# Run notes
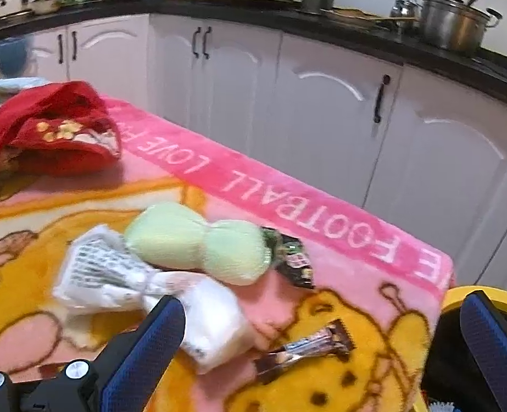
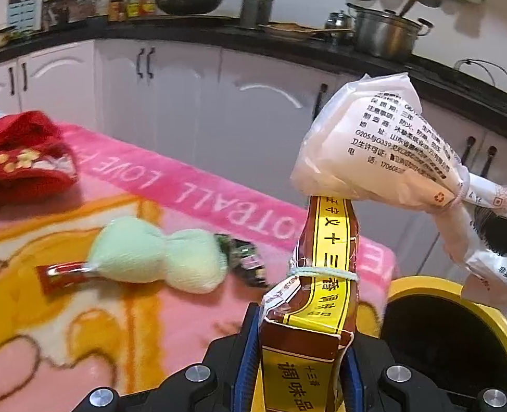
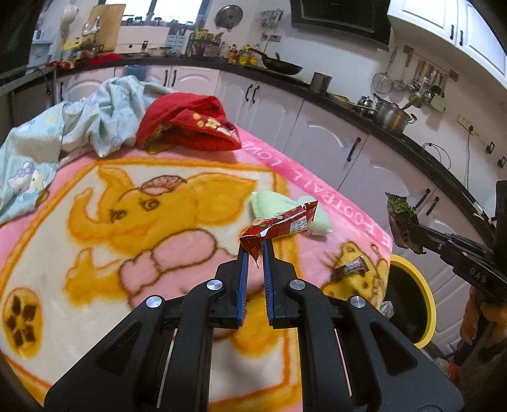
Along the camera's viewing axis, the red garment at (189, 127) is 13.8 in out.
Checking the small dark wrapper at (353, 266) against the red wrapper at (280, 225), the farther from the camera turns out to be the small dark wrapper.
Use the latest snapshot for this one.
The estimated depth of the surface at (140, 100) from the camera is 13.1 in.
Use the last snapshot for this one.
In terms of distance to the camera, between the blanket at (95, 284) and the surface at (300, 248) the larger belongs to the surface at (300, 248).
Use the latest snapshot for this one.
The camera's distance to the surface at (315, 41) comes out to 45.9 in.
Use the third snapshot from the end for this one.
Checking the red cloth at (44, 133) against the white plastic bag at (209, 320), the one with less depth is the white plastic bag.
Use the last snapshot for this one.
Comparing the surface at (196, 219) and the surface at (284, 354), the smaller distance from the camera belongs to the surface at (284, 354).
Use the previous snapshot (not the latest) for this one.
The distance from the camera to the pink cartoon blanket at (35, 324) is 9.3 in.
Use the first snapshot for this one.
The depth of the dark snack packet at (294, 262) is 12.1 in.
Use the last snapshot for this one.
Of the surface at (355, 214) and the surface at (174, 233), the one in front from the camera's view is the surface at (174, 233).
